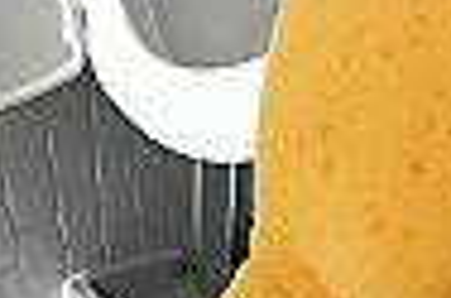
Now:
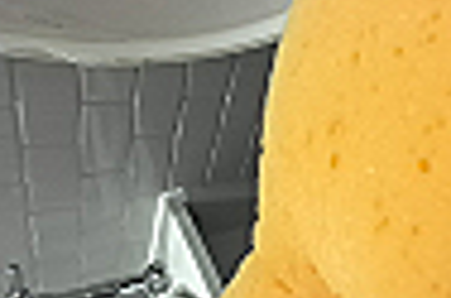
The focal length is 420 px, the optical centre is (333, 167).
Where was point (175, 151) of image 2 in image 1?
[64, 234]
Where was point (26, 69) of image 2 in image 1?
out of view
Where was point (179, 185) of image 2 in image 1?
[82, 267]
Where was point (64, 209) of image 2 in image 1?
out of view
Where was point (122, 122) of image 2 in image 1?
[1, 218]
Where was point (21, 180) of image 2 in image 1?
out of view
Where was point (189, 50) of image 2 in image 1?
out of view
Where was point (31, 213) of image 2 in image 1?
out of view
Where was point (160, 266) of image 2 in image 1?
out of view
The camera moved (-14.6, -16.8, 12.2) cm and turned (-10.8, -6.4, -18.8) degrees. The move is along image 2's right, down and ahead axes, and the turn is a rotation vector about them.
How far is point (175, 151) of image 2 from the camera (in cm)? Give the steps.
In image 1: (64, 234)
Lens distortion: small
With the camera's turn undone = (64, 234) rotated by (10.8, 6.4, 18.8) degrees = (130, 76)
Shift in y = 76 - 151 = -75 px
Pixels from centre = 76 - 167 = -91 px
Depth = (focal length * move down - pixels from centre * move ahead) / shift = (420 * (-16.8) - (-91) * 12.2) / (-75) = (-7056 - (-1110.2)) / (-75) = -5945.8 / (-75) = 79.3 cm
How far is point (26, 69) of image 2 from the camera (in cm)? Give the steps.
In image 1: out of view, so can't triangulate
Depth by eye ≈ 56.0 cm
